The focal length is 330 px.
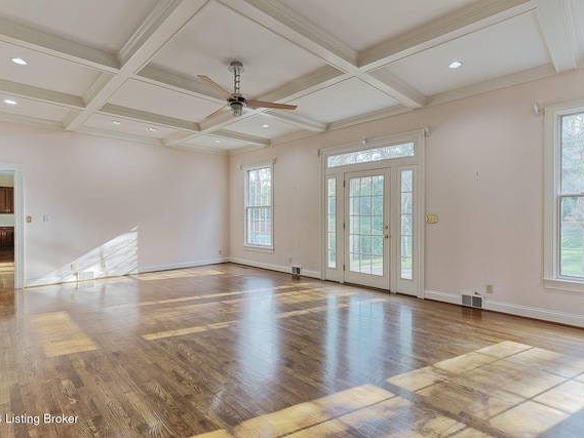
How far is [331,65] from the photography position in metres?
3.54

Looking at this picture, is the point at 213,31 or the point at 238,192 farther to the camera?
the point at 238,192

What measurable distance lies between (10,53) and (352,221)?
5.07 meters

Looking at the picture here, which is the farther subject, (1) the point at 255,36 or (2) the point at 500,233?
(2) the point at 500,233

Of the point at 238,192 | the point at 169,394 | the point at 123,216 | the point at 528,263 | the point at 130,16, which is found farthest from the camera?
the point at 238,192

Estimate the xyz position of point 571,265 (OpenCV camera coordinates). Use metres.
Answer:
(3.18, 0.53, 3.70)

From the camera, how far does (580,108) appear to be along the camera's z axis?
3.58 metres

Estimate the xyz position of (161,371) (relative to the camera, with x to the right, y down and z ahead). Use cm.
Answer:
(-105, 123, 262)

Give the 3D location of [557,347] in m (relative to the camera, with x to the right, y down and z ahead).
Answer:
(2.52, 1.22, 3.08)

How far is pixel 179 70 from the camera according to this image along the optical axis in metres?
3.92

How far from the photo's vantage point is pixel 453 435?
72.9 inches

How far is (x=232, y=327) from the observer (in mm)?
3653

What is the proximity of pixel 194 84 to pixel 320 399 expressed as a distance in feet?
12.8

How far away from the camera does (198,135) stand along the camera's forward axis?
655cm

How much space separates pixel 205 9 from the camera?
2.70 metres

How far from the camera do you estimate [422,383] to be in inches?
95.4

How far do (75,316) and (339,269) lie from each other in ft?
13.5

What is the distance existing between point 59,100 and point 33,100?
0.96 ft

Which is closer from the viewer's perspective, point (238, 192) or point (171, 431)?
point (171, 431)

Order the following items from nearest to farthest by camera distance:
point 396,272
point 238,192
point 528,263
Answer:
point 528,263, point 396,272, point 238,192

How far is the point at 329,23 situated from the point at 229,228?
6.30 metres

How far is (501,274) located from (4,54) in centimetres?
630

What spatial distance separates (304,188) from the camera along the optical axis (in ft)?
22.0
